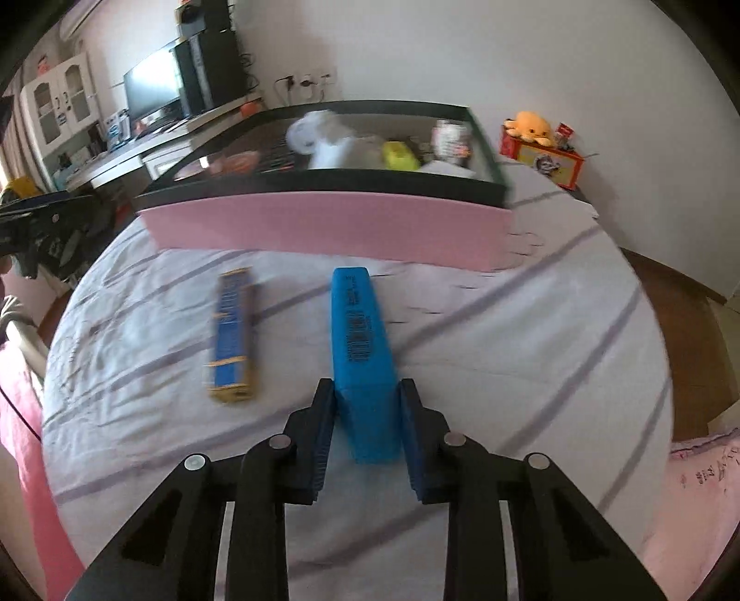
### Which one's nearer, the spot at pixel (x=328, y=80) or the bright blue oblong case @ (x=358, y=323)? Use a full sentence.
Between the spot at pixel (x=328, y=80) and the bright blue oblong case @ (x=358, y=323), the lens is nearest to the bright blue oblong case @ (x=358, y=323).

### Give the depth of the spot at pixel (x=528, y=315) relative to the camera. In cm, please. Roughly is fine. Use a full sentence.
The camera is separated from the spot at pixel (x=528, y=315) by 14 cm.

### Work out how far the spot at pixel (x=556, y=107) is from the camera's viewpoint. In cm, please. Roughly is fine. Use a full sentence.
The depth of the spot at pixel (x=556, y=107) is 75 cm.

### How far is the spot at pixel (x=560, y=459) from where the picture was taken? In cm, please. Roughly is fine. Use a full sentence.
Measured from the camera, the spot at pixel (x=560, y=459) is 9 cm away.

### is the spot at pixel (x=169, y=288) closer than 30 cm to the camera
yes

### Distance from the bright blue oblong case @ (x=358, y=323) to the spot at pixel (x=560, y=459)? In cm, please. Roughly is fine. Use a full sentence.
The distance of the spot at pixel (x=560, y=459) from the bright blue oblong case @ (x=358, y=323) is about 11 cm.

